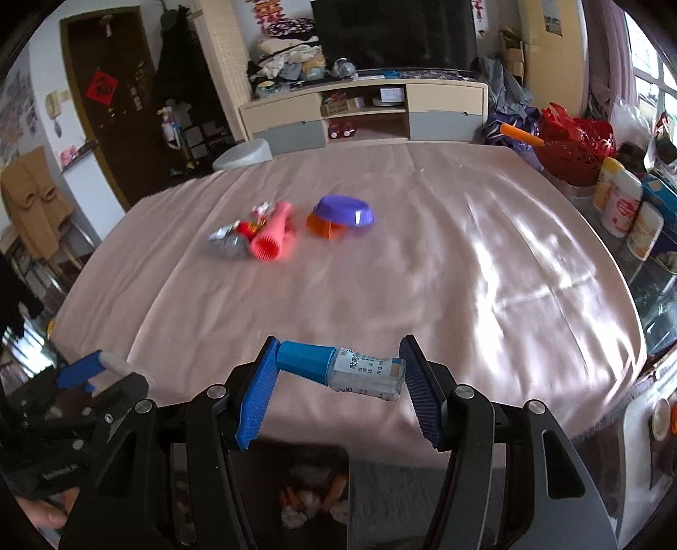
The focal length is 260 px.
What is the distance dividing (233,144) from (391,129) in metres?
1.198

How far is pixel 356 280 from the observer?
0.841 ft

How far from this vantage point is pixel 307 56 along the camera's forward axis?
3.927ft

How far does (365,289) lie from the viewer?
0.246m

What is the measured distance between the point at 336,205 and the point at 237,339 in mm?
182

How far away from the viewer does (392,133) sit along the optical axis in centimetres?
142.0

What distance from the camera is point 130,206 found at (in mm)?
1416

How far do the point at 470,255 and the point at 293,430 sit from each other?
0.779ft

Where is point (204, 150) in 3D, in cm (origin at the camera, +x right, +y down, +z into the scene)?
(-113.2, -108.3, 180.7)

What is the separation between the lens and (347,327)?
0.221 m

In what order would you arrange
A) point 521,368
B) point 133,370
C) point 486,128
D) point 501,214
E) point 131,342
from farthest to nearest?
point 486,128 → point 501,214 → point 131,342 → point 133,370 → point 521,368

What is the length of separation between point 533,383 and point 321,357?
175mm

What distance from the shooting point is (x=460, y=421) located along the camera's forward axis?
6.3cm

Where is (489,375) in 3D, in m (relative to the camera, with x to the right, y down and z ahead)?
(0.116, 0.074, 0.165)

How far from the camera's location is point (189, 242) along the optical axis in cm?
36.6

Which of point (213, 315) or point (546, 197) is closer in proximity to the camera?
point (213, 315)

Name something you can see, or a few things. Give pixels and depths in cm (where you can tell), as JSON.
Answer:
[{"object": "bin", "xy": [292, 490]}, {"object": "small bottle", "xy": [342, 370], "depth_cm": 10.1}]

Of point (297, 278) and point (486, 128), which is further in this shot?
point (486, 128)
